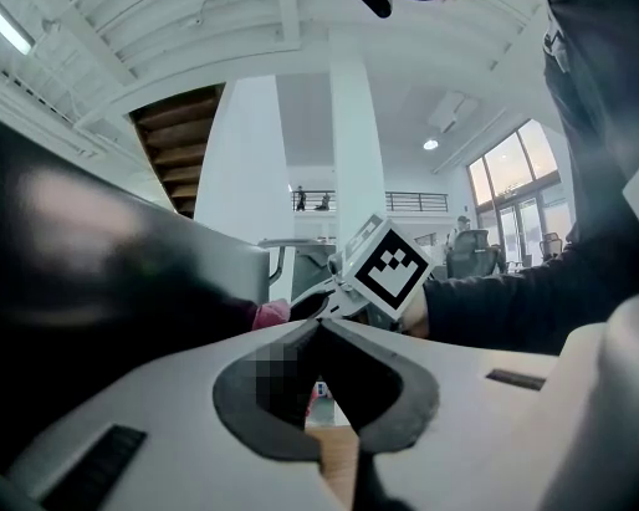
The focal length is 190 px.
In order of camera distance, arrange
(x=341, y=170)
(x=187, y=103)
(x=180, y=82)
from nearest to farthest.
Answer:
(x=341, y=170)
(x=180, y=82)
(x=187, y=103)

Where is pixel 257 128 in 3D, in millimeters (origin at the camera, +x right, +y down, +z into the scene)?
(-701, -1419, 1767)

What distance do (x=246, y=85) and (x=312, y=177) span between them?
214.43 inches

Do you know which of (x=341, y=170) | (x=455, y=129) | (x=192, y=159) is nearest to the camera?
(x=341, y=170)

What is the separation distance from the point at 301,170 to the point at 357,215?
644.8 cm

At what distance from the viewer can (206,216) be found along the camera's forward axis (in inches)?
40.96

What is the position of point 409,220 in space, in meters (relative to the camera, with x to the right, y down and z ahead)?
(3.169, -1.162, 6.155)

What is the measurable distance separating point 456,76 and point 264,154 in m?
2.227

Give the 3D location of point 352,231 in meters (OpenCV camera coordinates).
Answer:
(0.139, -0.098, 0.776)

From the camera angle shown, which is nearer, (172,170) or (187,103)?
(187,103)

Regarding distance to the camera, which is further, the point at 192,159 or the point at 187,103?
the point at 192,159

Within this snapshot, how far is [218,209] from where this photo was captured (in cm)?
116.4

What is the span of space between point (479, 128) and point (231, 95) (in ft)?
20.722

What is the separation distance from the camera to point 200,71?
91.2 centimetres

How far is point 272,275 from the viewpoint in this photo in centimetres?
126.0

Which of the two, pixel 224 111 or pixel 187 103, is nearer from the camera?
pixel 224 111

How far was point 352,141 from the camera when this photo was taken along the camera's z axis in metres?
0.797

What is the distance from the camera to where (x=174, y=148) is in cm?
175.1

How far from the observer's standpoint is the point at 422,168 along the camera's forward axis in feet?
19.513

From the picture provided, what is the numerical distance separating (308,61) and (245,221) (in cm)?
146.8

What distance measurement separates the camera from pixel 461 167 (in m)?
5.257

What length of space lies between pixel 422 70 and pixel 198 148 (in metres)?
2.425

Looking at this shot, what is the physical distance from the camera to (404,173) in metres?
6.022
